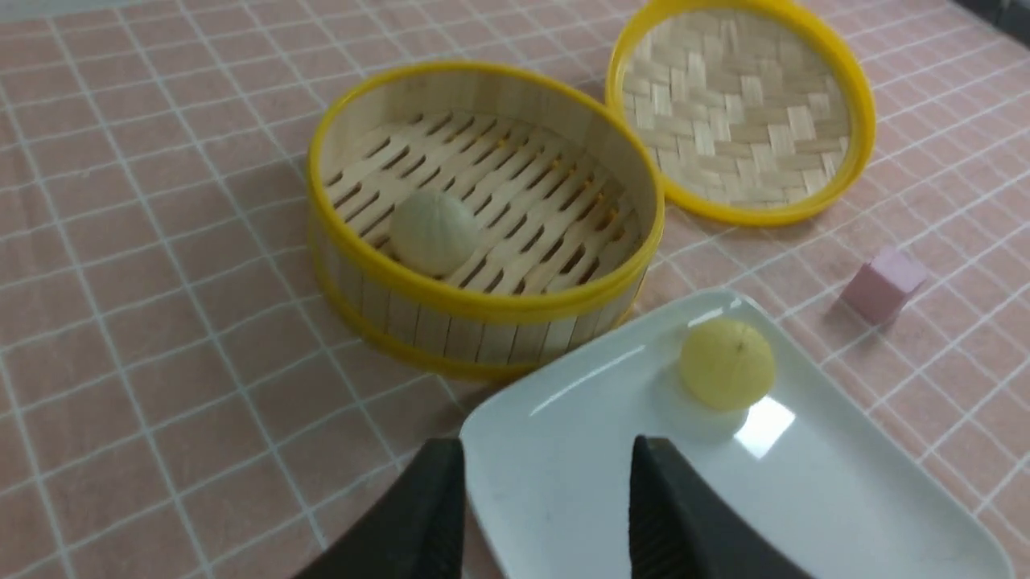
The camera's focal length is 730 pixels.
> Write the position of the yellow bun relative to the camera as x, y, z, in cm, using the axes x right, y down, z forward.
11.5, 3.6, 40.4
